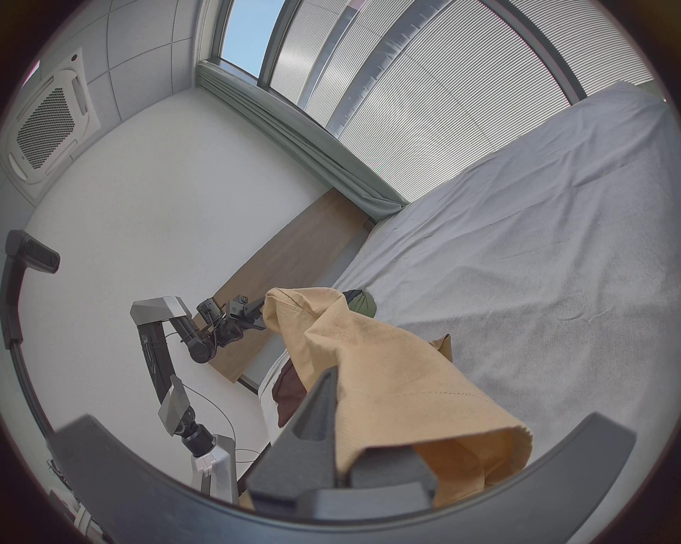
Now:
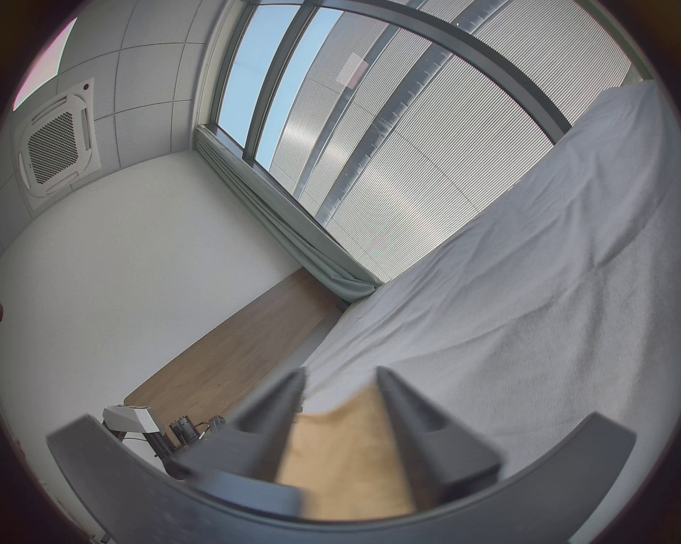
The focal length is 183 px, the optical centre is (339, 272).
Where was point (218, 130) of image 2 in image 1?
[222, 62]
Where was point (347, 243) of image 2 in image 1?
[376, 165]
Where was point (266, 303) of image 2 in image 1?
[304, 222]
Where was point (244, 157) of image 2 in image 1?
[260, 84]
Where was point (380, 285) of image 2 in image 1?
[407, 204]
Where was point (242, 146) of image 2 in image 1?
[254, 74]
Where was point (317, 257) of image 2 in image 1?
[348, 178]
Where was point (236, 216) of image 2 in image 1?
[259, 145]
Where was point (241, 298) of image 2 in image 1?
[279, 219]
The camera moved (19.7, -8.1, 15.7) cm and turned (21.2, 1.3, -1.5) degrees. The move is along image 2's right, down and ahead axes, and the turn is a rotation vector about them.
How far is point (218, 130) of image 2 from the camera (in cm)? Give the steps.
Same point in image 1: (222, 62)
Lens distortion: too large to triangulate
Depth ≈ 150.5 cm
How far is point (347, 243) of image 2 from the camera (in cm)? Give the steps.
Same point in image 1: (376, 165)
Lens distortion: too large to triangulate
Depth ≈ 124.6 cm
